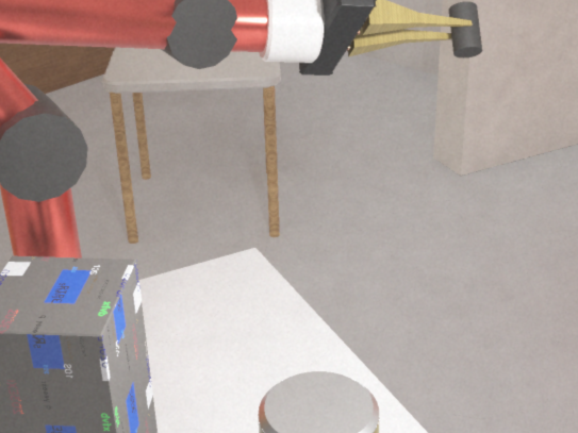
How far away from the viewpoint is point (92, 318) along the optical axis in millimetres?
461

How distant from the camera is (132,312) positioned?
50.5cm

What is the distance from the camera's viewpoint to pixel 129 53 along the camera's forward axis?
2.37m

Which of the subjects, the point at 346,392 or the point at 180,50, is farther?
the point at 180,50

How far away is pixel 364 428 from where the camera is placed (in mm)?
530

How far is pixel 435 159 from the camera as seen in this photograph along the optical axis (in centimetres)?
281.4

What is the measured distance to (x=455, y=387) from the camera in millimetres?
1875

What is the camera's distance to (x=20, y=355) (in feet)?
1.51

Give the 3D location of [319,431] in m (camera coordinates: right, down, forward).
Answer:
(0.018, 0.126, 0.528)

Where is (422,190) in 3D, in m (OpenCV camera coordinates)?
(0.392, -0.075, 2.641)

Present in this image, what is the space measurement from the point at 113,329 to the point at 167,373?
0.29 m

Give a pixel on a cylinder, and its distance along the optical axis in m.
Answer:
(465, 34), 0.851 m

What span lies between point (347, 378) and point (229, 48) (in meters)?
0.35

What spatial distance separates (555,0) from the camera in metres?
2.58

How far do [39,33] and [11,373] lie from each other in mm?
301

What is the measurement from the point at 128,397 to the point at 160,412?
0.707ft
